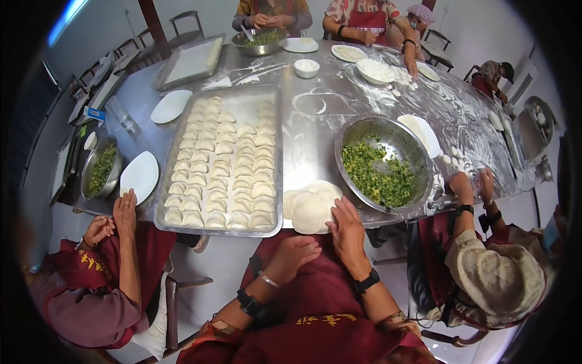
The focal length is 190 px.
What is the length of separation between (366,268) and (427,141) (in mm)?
512

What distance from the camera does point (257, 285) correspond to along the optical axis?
1.007 ft

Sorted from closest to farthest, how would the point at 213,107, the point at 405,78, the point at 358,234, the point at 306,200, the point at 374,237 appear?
the point at 358,234 → the point at 306,200 → the point at 213,107 → the point at 405,78 → the point at 374,237

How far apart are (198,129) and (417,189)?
674 mm

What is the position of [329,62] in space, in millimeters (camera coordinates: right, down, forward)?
(191, -541, 727)

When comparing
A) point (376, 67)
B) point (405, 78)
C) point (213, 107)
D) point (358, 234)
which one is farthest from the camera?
point (405, 78)

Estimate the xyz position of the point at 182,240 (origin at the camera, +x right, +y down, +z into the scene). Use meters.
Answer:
(-0.633, 0.366, 0.931)

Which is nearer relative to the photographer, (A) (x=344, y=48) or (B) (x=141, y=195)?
(B) (x=141, y=195)

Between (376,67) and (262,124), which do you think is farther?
(376,67)

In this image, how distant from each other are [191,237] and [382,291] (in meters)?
0.978

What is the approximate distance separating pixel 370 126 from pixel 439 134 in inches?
15.13

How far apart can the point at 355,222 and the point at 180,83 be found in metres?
0.887

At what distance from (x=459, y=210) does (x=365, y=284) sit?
32.2 cm

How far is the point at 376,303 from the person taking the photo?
0.288m

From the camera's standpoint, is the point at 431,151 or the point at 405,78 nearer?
the point at 431,151

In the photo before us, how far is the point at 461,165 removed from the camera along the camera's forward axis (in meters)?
0.505

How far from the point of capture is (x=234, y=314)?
26.7 cm

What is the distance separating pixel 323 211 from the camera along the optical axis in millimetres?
423

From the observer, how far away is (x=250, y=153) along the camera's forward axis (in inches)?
19.17

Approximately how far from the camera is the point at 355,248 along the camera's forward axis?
1.129ft

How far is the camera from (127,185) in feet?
1.490

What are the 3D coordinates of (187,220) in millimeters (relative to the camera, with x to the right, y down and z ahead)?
(-255, 105, 412)

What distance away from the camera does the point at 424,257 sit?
0.451 meters
